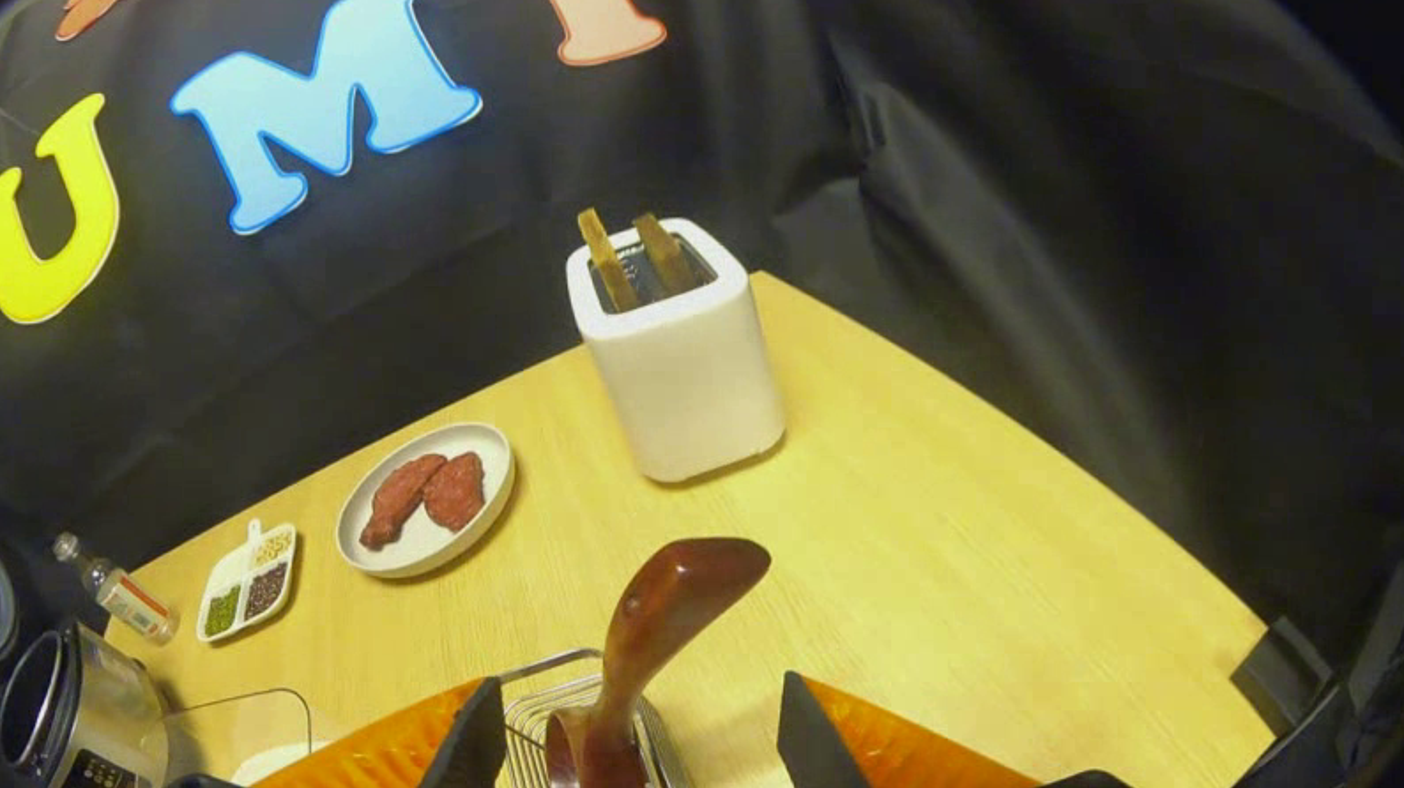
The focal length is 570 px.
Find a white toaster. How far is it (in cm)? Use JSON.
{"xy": [678, 345], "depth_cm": 34.4}
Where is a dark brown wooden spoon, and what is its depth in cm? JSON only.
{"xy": [648, 652], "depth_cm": 15.0}
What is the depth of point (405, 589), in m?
0.449
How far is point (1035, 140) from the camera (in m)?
0.475
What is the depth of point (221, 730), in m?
0.368
